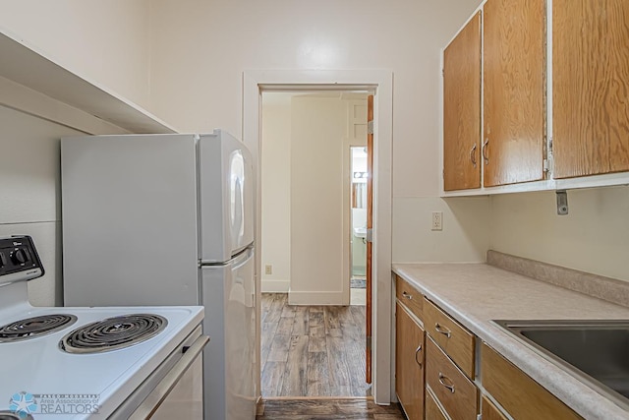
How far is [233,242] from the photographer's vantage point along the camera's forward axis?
4.86 feet

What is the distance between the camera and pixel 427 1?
220cm

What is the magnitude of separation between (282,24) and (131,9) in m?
0.84

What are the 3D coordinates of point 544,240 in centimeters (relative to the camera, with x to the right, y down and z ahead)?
(112, 15, 174)

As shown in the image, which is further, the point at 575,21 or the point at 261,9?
the point at 261,9

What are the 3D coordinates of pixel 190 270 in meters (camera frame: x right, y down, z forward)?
(-0.47, 0.23, 1.34)

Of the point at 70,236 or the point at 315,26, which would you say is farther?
the point at 315,26

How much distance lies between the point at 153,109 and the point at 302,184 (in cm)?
239

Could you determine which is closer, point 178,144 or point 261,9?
point 178,144

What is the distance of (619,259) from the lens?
4.37 ft

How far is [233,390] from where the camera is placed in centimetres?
146

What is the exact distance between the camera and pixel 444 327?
4.54ft

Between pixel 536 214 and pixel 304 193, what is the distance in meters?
2.91

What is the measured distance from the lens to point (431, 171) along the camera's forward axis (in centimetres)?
222

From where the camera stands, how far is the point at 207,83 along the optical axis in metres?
2.21

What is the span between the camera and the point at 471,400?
1148mm

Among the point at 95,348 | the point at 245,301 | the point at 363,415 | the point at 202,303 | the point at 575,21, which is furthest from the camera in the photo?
the point at 363,415

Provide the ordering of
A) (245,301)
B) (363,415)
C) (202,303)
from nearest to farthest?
1. (202,303)
2. (245,301)
3. (363,415)

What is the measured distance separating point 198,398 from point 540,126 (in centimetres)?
141

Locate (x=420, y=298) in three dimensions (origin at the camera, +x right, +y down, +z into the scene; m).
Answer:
(0.51, 0.42, 1.72)

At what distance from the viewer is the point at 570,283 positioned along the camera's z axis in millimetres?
1527

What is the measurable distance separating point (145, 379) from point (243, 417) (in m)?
1.07

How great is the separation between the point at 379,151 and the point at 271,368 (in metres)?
1.80
